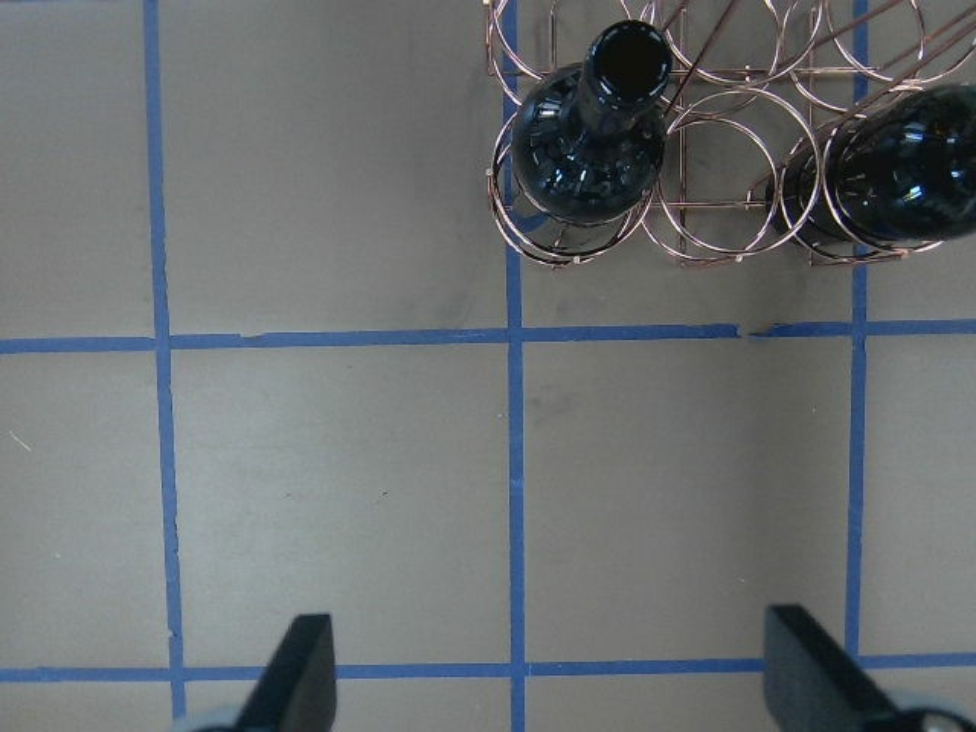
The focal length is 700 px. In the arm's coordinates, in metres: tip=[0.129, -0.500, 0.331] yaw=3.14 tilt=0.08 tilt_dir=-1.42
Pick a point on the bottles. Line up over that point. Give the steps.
Bottles: pixel (587, 153)
Where the gripper would land: (517, 443)
Error right in the image ≈ 0.029 m
Error up in the image ≈ 0.146 m
Image right, in the arm's axes = (cos(yaw), sin(yaw)) = (cos(3.14), sin(3.14)) = (-1.000, 0.002)
Image up, in the arm's axes = (-sin(yaw), cos(yaw)) = (-0.002, -1.000)
Move = error right × image right + error up × image up = 0.029 × (-1.000, 0.002) + 0.146 × (-0.002, -1.000) = (-0.029, -0.146) m
New position = tip + move = (0.129, -0.500) + (-0.029, -0.146) = (0.100, -0.646) m
Length of the move = √((-0.029)² + (-0.146)²) = 0.149 m
Lined up to begin with (within 0.02 m)? 0.149 ≥ 0.02, so no
